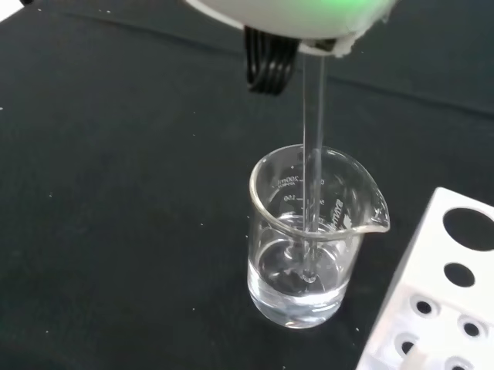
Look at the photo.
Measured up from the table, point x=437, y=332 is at 6.3 centimetres.
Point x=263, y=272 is 4.0 centimetres above the table.
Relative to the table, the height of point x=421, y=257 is 8.4 centimetres.
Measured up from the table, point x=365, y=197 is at 8.5 centimetres.
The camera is 27.7 centimetres above the table.
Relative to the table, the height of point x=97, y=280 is 0.0 centimetres.
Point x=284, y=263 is 5.8 centimetres above the table.
